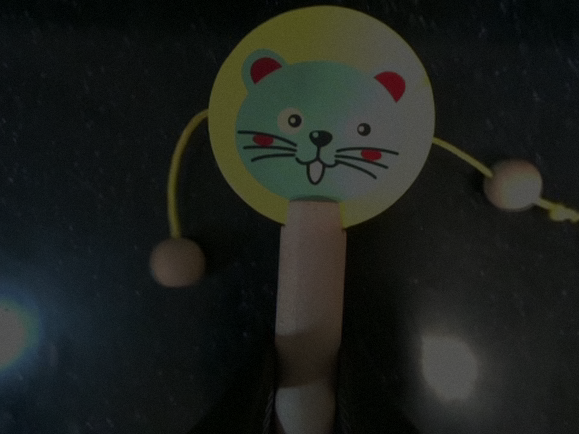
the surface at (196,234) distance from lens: 0.099 m
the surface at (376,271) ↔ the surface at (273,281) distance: 0.026 m
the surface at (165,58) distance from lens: 0.098 m
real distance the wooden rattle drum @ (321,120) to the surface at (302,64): 0.012 m
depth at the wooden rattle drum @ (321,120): 0.084 m
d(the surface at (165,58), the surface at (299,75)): 0.037 m
